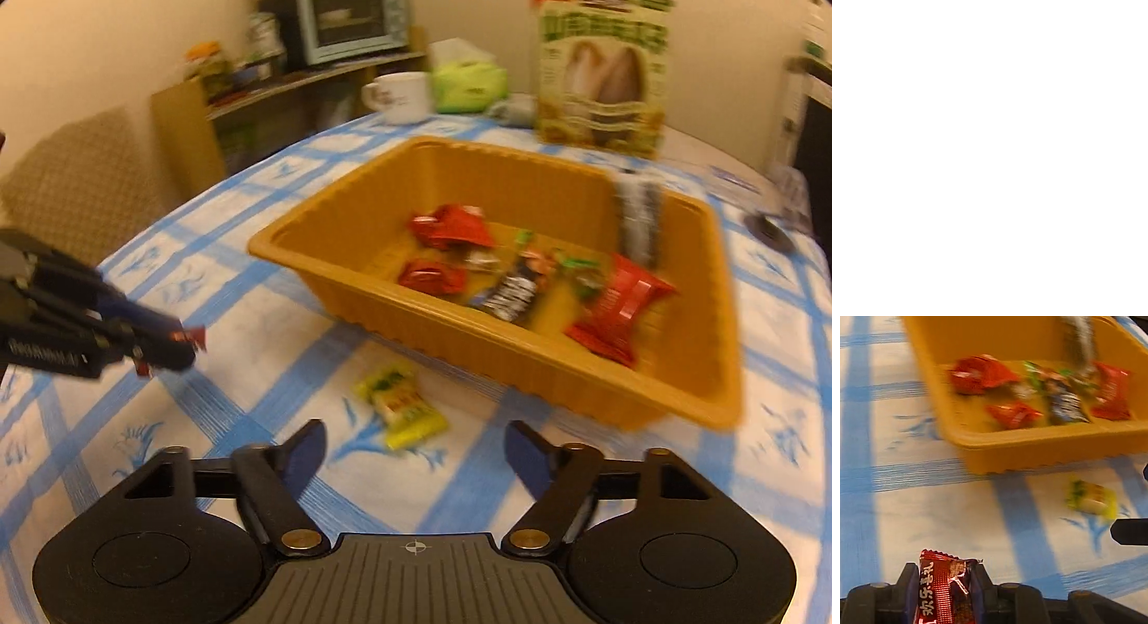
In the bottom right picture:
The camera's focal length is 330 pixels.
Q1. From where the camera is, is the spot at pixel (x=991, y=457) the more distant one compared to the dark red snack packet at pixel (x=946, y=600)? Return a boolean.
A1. True

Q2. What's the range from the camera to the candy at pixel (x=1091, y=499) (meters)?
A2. 0.252 m

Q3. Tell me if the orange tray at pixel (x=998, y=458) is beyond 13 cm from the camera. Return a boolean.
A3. True

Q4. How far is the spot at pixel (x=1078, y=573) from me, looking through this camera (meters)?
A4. 0.221 m

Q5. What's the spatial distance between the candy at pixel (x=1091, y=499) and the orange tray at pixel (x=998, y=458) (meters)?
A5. 0.081 m

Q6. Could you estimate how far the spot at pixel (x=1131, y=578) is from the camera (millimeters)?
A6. 226 mm

